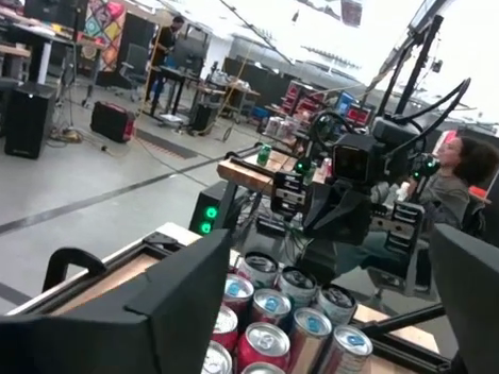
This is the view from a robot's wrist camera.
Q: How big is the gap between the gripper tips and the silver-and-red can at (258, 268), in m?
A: The fingertips are 0.403 m from the silver-and-red can at (258, 268).
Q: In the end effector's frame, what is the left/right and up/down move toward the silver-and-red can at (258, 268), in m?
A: The in-plane displacement from the gripper axis to the silver-and-red can at (258, 268) amounts to 0.060 m left and 0.225 m down.
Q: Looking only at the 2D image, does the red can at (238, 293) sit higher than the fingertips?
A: No.
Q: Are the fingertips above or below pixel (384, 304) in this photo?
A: The fingertips appear above pixel (384, 304) in the photo.
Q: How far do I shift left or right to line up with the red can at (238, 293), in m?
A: Around 0.081 m left.
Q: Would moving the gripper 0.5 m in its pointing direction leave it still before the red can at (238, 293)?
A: no
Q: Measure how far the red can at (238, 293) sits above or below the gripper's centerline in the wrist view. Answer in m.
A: Estimate: 0.233 m down.
